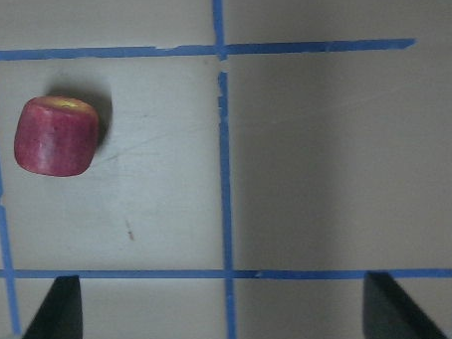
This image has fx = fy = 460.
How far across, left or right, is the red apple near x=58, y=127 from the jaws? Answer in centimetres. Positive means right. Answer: -12.6
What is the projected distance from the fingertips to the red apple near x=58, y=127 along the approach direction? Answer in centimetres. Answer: 25.4
